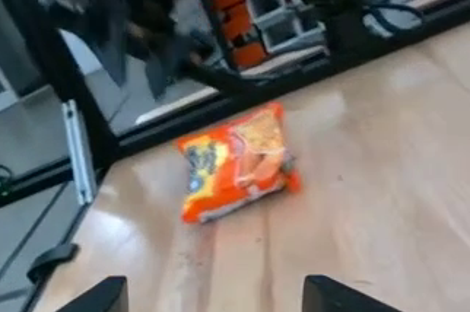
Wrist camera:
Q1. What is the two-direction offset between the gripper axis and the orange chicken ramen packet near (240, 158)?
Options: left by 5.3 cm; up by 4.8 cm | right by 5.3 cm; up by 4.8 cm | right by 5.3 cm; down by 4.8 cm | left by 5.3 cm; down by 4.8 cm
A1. right by 5.3 cm; down by 4.8 cm

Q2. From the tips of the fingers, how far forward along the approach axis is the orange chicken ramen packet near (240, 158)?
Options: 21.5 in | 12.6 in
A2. 12.6 in

